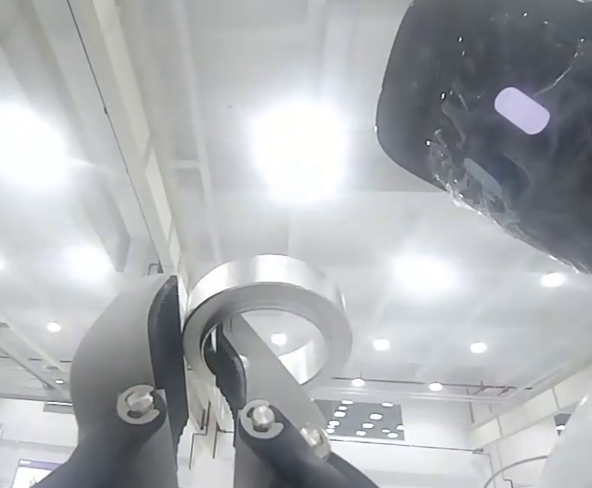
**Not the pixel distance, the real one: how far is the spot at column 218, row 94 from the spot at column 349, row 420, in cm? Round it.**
589

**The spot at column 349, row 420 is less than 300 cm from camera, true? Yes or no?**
no

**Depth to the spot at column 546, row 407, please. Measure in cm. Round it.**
676

